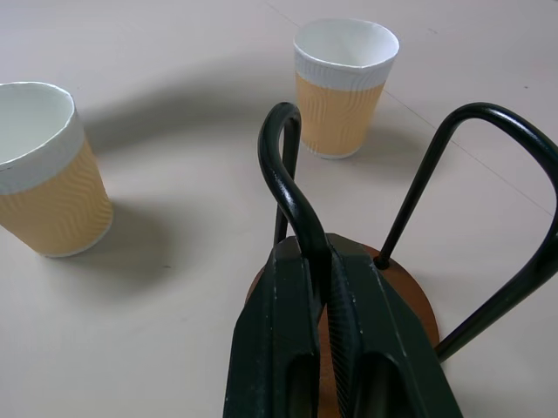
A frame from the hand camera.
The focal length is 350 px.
How much more distant than point <254, 300> is point <325, 91>?
a) 16.5 centimetres b) 5.9 centimetres c) 9.9 centimetres
-> a
What's the camera depth reading for point <62, 131>?
a) 16.8 centimetres b) 65.5 centimetres c) 33.2 centimetres
-> a
Which is further into the scene, point <102, 334> or point <47, 164>?
a) point <47, 164> b) point <102, 334>
-> b
quick check: point <380, 256> or point <302, 200> closer to cam?
a) point <380, 256> b) point <302, 200>
-> b
How distant is point <62, 131> from point <254, 300>?
a) 3.8 centimetres b) 7.6 centimetres c) 30.2 centimetres d) 15.1 centimetres
-> d
